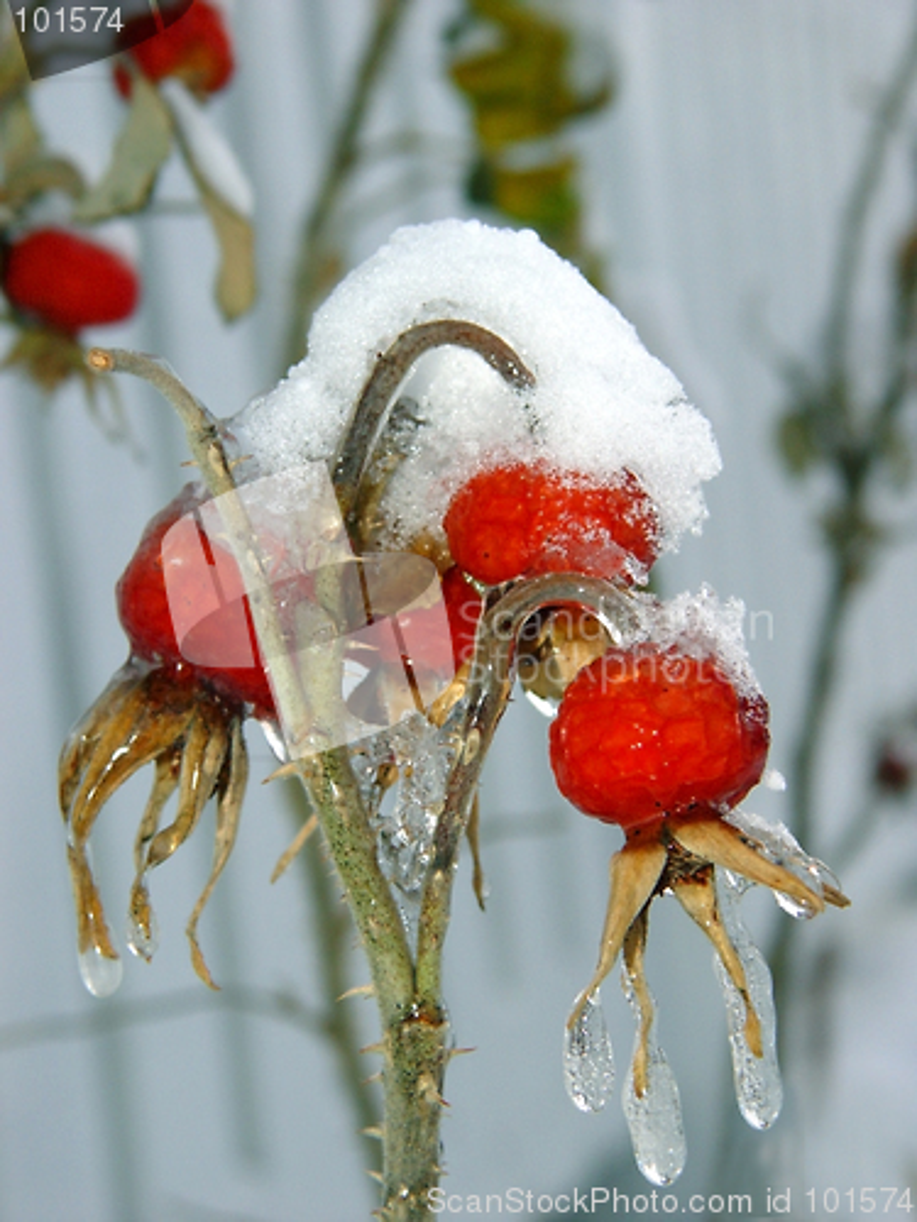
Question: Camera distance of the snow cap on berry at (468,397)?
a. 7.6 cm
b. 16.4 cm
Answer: b

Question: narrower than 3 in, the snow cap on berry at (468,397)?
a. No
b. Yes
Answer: b

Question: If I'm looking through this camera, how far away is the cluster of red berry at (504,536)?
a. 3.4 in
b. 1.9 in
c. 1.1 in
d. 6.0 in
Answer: d

